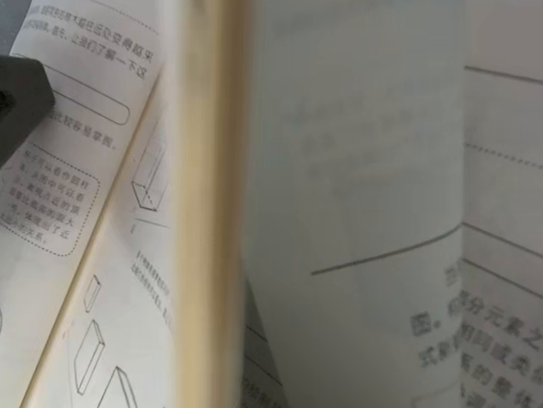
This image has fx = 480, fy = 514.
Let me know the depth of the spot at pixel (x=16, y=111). It's roughly 164 mm from the lens.
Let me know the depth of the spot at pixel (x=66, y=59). It's roughly 188 mm from the lens.
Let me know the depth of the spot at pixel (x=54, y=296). It's roughly 185 mm from the lens.
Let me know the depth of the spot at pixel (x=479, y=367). It's roughly 102 mm from the lens.
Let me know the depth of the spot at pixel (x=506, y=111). It's roughly 115 mm from the lens.
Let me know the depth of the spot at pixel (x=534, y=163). It's roughly 108 mm from the lens.
